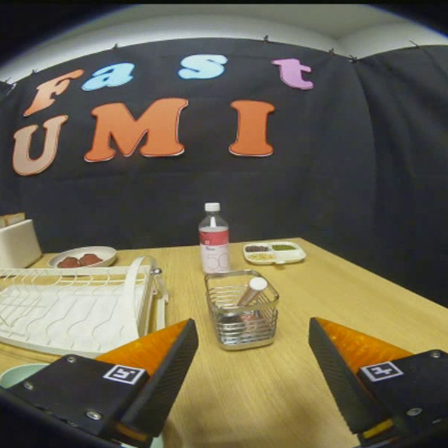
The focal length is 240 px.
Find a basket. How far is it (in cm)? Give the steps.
Position in the image: (246, 324)
Edges: (210, 313), (276, 305)
Size in the image = √((276 - 210)² + (313 - 305)²) = 66 px
Real size ≈ 7.0 cm
Distance = focal length × real size / size in the image = 240 × 7.0 / 66 = 25.5 cm
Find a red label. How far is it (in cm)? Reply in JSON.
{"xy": [210, 237], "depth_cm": 46.7}
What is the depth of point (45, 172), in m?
0.590
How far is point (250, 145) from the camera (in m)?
0.729
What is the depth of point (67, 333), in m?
0.241
